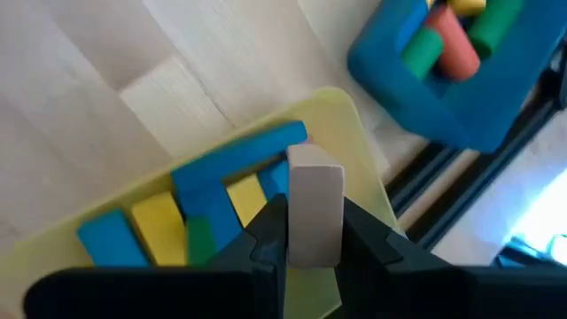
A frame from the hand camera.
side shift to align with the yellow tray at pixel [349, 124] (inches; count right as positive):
1.2
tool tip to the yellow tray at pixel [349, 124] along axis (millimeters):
75
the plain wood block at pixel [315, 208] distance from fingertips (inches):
1.2
